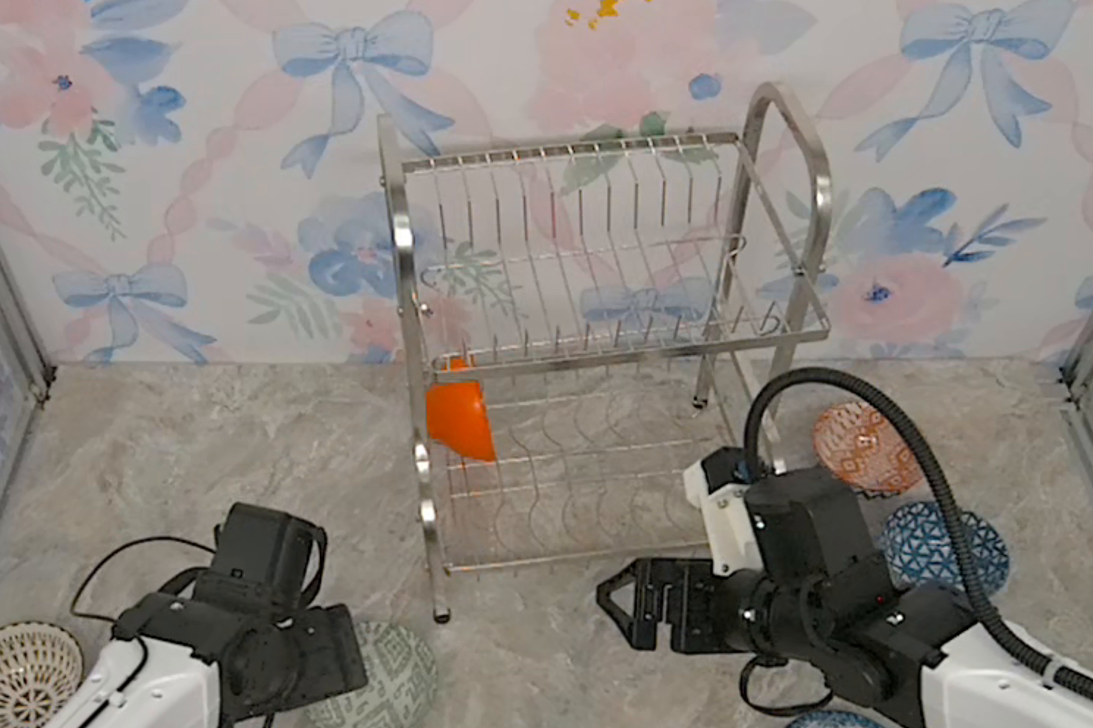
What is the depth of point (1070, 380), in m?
1.25
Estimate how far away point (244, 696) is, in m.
0.64
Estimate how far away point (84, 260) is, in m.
1.15
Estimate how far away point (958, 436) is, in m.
1.17
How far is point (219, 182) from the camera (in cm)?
107.0
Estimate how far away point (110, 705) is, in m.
0.55
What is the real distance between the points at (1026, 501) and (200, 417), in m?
0.87
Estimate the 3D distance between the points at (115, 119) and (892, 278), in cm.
80.5
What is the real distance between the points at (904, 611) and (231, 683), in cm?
38.9
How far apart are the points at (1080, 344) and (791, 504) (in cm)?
75.1
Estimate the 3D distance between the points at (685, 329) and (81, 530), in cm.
67.5
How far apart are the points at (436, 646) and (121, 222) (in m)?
0.54
